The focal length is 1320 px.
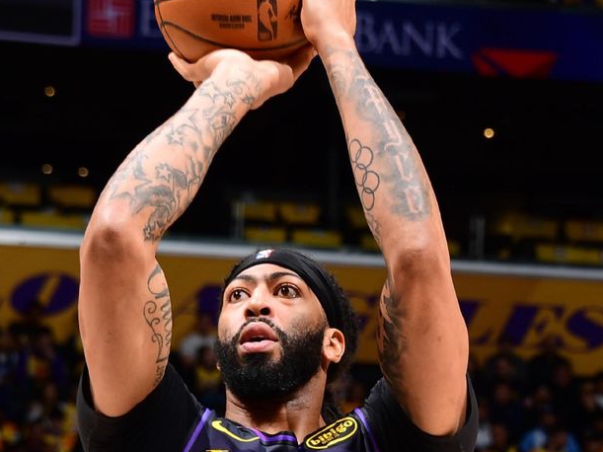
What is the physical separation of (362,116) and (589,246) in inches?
416

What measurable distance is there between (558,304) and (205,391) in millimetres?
3733

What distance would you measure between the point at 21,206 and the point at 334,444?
9.64 meters

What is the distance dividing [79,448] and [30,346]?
116 cm

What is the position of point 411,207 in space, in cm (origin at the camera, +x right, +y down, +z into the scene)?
(22, -4, 264)

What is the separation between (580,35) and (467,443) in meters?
10.3

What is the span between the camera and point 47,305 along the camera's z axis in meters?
11.2

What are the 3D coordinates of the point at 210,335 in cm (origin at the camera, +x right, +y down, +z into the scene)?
(-75, 90, 1085)

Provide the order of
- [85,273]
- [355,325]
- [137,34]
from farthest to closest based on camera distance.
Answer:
1. [137,34]
2. [355,325]
3. [85,273]

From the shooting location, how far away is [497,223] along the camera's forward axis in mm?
12599

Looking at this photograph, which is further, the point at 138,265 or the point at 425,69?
the point at 425,69

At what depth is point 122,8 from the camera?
11935mm

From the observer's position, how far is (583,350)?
40.2 feet

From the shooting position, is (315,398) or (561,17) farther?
(561,17)

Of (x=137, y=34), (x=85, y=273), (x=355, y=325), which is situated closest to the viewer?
(x=85, y=273)

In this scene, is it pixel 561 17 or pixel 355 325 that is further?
pixel 561 17

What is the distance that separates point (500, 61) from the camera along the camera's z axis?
40.8ft

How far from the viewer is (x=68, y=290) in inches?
445

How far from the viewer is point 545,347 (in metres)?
12.0

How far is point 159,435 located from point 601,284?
399 inches

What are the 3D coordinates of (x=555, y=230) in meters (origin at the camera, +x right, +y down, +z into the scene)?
(2.50, 0.04, 13.05)

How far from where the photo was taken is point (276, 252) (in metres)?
3.00

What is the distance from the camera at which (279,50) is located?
3016mm
